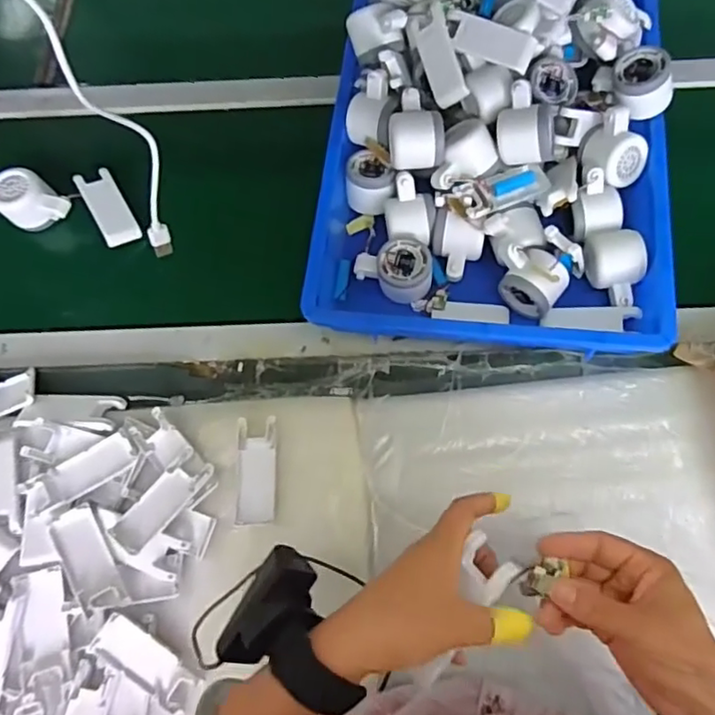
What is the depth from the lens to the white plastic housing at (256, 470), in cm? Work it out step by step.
Edge pixels: (268, 416), (265, 523)
Real span across the line of sight ≈ 10.7 cm
Apparent span = √((268 - 265)² + (523 - 416)²) = 107 px
Focal length ≈ 590 px
Depth = focal length × real span / apparent span = 590 × 10.7 / 107 = 59.0 cm
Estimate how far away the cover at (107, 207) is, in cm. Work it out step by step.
Edge pixels: (78, 174), (117, 247)
Real span across the line of sight ≈ 9.8 cm
Apparent span = √((117 - 78)² + (247 - 174)²) = 83 px
Depth = focal length × real span / apparent span = 590 × 9.8 / 83 = 69.7 cm
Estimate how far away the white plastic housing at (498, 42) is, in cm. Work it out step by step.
Edge pixels: (447, 20), (536, 51)
Real span across the line of sight ≈ 9.9 cm
Apparent span = √((536 - 447)² + (51 - 20)²) = 94 px
Depth = focal length × real span / apparent span = 590 × 9.9 / 94 = 62.1 cm
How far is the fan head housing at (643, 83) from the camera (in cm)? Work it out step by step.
Edge pixels: (642, 46), (642, 121)
Real span across the line of sight ≈ 8.2 cm
Apparent span = 121 - 46 = 75 px
Depth = focal length × real span / apparent span = 590 × 8.2 / 75 = 64.5 cm
